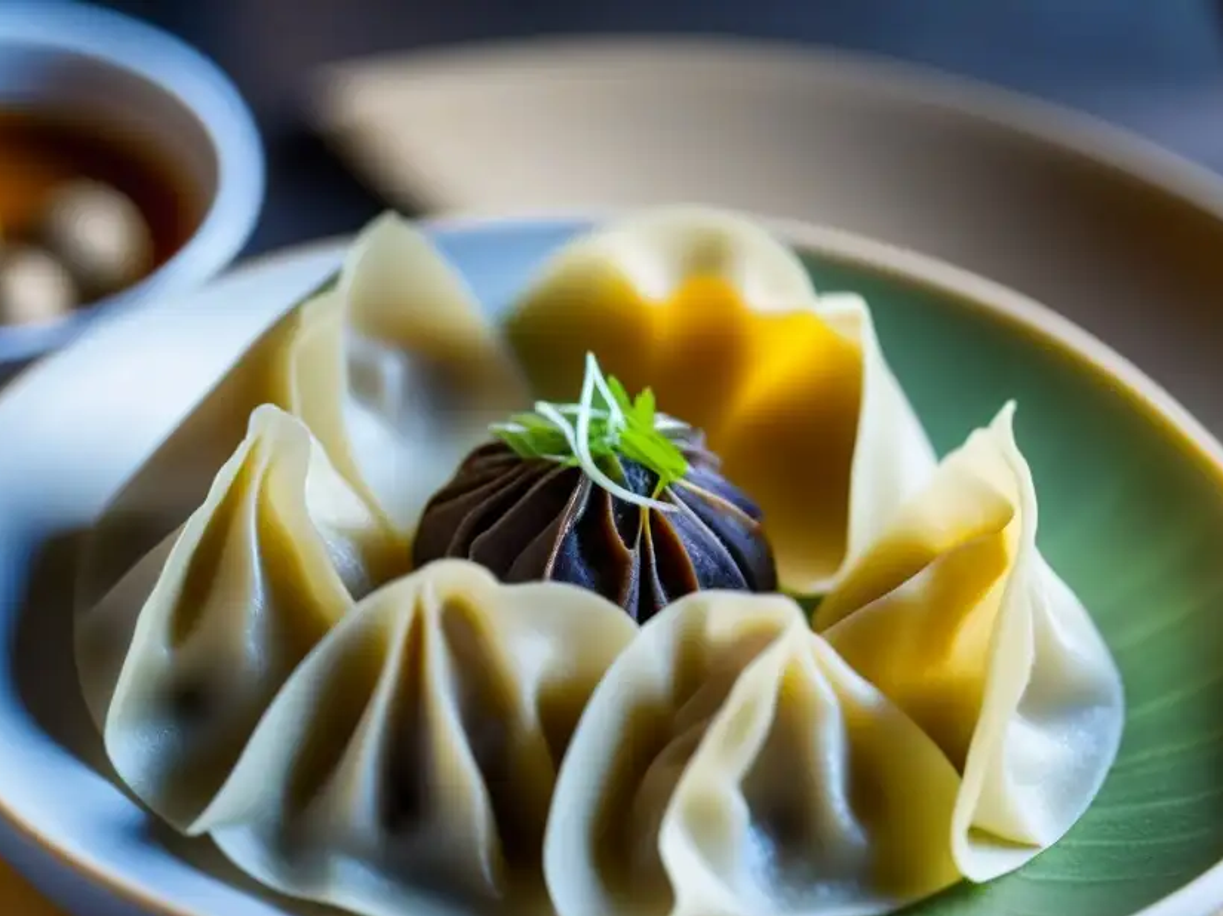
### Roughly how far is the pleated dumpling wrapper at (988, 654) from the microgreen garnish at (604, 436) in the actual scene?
Roughly 7.2cm.

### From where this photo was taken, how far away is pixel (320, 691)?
Roughly 41.6cm.

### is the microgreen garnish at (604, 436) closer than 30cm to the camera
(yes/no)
No.

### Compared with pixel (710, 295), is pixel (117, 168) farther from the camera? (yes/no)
Yes.

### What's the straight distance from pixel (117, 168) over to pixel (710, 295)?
Roughly 16.7cm.

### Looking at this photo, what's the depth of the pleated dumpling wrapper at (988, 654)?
Roughly 41.7cm.

